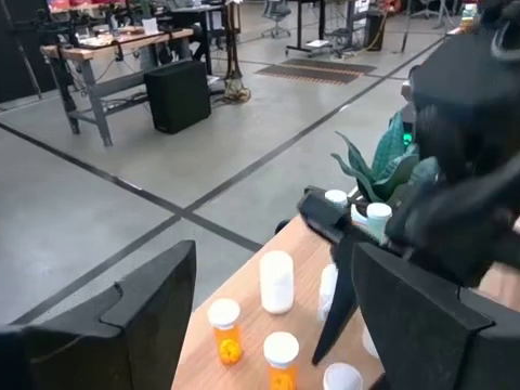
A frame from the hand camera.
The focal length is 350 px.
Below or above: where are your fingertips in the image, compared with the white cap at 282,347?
The fingertips appear above the white cap at 282,347 in the image.
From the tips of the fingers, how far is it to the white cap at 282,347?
180 millimetres in a straight line.
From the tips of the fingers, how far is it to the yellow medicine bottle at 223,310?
203 millimetres in a straight line.
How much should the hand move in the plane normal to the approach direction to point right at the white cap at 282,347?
It's 14 millimetres to the right and 140 millimetres down in the gripper's frame.
